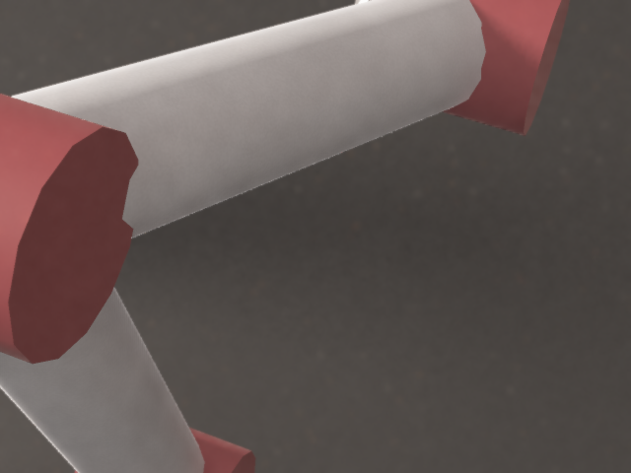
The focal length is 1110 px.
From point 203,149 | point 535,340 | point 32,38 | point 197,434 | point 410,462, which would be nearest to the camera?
point 203,149

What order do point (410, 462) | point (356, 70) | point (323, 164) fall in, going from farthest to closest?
1. point (323, 164)
2. point (410, 462)
3. point (356, 70)

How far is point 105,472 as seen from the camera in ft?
1.150

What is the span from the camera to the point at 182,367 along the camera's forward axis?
0.587m

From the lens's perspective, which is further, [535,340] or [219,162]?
[535,340]

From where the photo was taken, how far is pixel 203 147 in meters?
0.263

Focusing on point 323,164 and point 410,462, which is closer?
point 410,462

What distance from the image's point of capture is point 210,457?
0.425m

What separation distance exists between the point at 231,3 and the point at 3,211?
578 millimetres

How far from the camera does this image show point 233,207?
2.145 ft

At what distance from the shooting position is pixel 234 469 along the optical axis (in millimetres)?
422

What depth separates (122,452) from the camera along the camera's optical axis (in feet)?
1.111

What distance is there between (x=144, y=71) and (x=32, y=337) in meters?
0.074

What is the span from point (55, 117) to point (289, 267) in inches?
15.92

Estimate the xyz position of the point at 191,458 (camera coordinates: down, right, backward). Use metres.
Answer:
(0.080, -0.044, -0.396)

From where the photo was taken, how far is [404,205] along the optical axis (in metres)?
0.655

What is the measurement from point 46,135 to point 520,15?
0.591 ft

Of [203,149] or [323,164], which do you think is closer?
[203,149]

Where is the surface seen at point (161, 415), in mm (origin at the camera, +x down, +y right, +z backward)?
(56, -48, -346)

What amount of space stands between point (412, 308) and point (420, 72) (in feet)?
0.984

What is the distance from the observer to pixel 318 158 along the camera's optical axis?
306 millimetres

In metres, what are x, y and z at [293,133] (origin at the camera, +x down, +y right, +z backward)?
(-0.027, -0.006, -0.287)

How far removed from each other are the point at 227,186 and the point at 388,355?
0.329 metres
